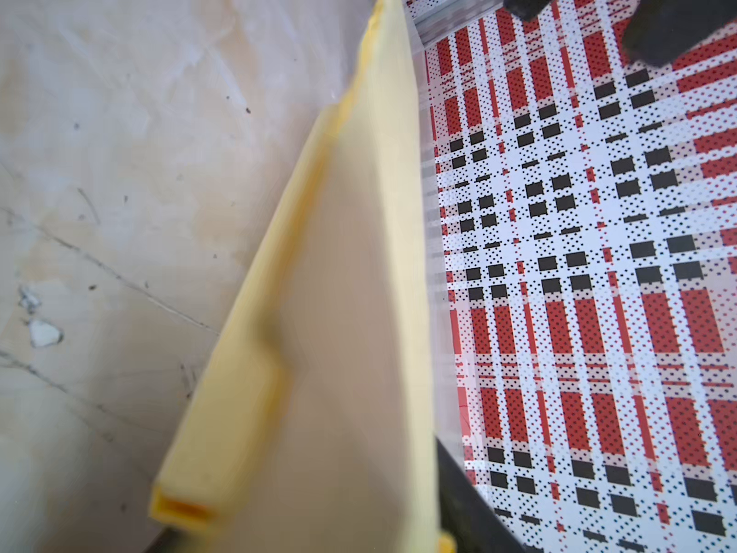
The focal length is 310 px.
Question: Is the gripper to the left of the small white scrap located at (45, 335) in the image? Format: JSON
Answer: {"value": false}

